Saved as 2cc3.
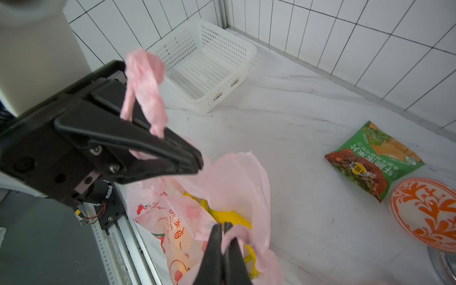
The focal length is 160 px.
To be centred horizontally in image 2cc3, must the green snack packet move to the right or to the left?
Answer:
Left
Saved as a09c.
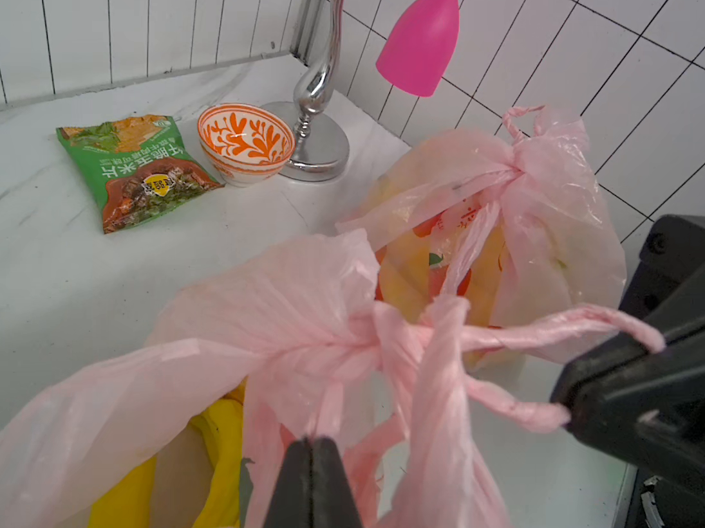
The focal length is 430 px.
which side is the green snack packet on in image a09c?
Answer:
Left
